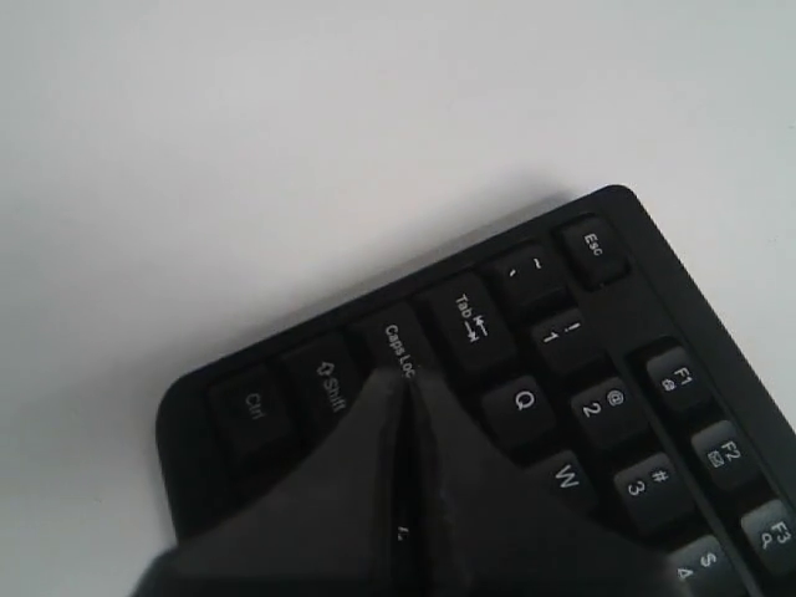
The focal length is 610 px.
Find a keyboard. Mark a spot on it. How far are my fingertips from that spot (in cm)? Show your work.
Where the fingertips would meet: at (405, 446), depth ≈ 12.0 cm
Keyboard: at (567, 328), depth ≈ 15.1 cm
Ahead = object depth - fingertip depth = 15.1 - 12.0 = 3.1 cm
Right of the fingertips ≈ 4.0 cm
Down from the fingertips ≈ -2.0 cm
Straight-line distance = √(ahead² + right² + down²) = √(3.1² + 4.0² + (-2.0)²) = 5.4 cm
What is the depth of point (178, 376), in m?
0.166
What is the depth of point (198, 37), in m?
0.206
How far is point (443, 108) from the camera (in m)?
0.198
